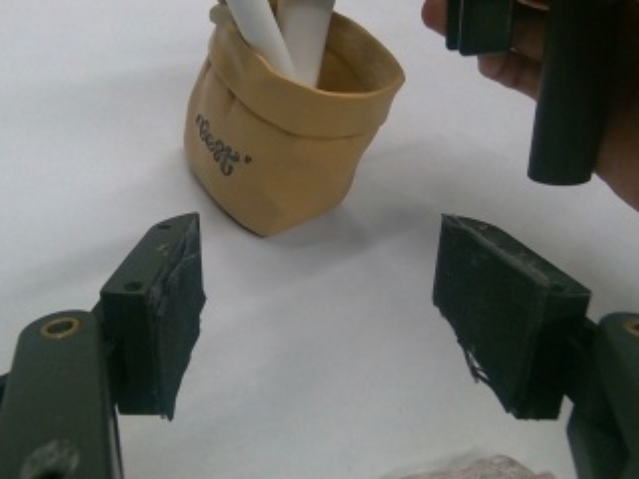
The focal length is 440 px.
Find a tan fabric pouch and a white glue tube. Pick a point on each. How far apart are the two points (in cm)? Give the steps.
Tan fabric pouch: at (280, 134), depth ≈ 15.7 cm
White glue tube: at (302, 42), depth ≈ 17.1 cm
Offset across the image ≈ 4.1 cm
Depth offset = 17.1 - 15.7 = 1.4 cm
Total distance = sqrt(offset across the image^2 + depth offset^2) = sqrt(4.1^2 + 1.4^2) = 4.3 cm
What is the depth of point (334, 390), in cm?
16.0
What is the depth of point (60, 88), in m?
0.23
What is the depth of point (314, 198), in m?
0.18
